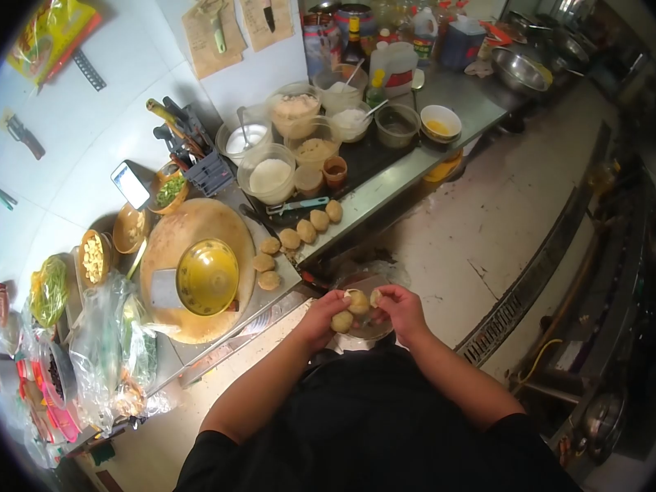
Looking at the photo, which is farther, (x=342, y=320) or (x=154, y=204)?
(x=154, y=204)

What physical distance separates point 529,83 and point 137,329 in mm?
1870

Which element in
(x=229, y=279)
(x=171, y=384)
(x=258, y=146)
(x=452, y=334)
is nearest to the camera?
(x=229, y=279)

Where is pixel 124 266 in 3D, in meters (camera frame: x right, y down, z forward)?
(-0.742, 0.077, 0.694)

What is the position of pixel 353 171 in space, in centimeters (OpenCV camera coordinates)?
(7.5, -22.5, 73.4)

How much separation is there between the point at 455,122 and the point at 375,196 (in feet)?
1.320

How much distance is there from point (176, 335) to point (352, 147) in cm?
77.9

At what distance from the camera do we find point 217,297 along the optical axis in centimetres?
60.6

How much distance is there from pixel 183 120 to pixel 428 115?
76.1 cm

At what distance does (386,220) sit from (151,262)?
0.981 m

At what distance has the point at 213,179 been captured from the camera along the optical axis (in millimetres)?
707

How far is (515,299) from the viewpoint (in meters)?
1.330

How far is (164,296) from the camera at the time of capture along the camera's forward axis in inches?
25.06

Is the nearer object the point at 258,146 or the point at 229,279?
the point at 229,279

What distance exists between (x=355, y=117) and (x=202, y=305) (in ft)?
2.294

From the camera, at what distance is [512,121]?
46.03 inches

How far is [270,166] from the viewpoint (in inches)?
27.14

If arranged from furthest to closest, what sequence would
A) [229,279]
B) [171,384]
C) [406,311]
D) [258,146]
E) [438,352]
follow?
[171,384], [258,146], [229,279], [406,311], [438,352]

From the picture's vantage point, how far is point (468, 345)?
129.2 centimetres

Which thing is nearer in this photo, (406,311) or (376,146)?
(406,311)

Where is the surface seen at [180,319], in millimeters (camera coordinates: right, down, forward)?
(-436, 213, 627)

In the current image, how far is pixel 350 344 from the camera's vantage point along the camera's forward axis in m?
1.344

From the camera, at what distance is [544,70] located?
81.7 centimetres
